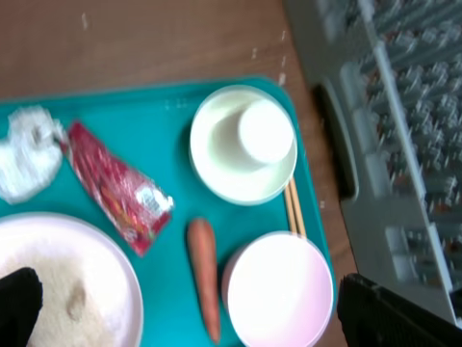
Input: To centre the red snack wrapper in a zoomed-in view, which direction should the view window pan, right or left?
Output: Left
Input: If I flick the teal tray at (x=139, y=119) sideways toward whichever left-or-right border of the image is closest, does it go left or right?
Output: Left
